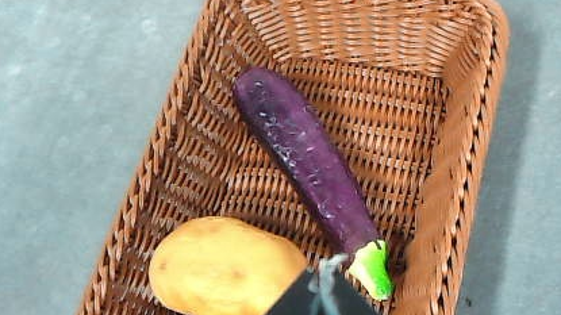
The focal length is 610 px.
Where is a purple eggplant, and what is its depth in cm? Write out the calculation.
Location: (296, 152)
Opposite edges: (247, 71), (387, 273)
Apparent span = sqrt((387 - 247)^2 + (273 - 71)^2) = 246 px
Actual span: about 15.1 cm
Distance from the camera = focal length * actual span / apparent span = 610 * 15.1 / 246 = 37.4 cm
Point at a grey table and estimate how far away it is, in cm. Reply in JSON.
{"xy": [7, 45], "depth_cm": 49.0}
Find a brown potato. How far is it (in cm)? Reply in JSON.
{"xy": [222, 271], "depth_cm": 31.4}
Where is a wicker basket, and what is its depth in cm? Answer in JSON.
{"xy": [468, 114], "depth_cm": 33.7}
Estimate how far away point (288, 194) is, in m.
0.392
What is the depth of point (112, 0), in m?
0.491
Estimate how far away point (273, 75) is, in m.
0.379
